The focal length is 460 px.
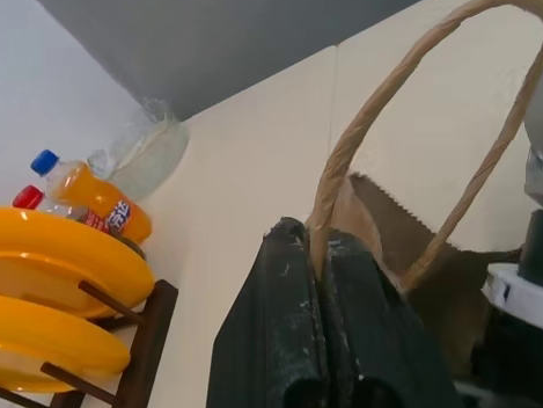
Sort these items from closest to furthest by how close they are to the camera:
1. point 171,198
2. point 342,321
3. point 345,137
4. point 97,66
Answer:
point 342,321 → point 345,137 → point 171,198 → point 97,66

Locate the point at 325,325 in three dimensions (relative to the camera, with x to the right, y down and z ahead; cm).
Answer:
(0.8, 1.8, 6.8)

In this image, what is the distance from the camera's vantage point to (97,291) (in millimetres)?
384

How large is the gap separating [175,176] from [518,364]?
518 millimetres

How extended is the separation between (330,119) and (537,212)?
33.1cm

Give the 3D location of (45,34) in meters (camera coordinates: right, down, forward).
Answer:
(-0.353, -0.266, 0.704)

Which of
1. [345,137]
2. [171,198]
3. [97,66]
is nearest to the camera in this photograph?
[345,137]

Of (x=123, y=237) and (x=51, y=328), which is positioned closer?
(x=51, y=328)

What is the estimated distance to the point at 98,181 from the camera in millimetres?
519

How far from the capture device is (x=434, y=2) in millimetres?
520

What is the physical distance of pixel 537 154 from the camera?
16.9cm

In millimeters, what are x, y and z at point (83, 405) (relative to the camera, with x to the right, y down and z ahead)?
(-176, 190, 427)

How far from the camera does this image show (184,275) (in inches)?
18.39

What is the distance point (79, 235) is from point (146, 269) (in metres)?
0.074

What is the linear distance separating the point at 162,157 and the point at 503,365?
53.8cm

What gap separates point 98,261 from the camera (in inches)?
14.60

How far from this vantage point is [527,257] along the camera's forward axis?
0.548 feet

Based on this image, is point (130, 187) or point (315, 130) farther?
point (130, 187)

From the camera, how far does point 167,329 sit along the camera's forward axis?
42.5 cm

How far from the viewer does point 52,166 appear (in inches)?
19.12

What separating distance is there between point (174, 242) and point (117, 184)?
0.535ft

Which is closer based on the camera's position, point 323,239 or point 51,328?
point 323,239

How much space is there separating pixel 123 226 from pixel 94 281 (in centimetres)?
15.5
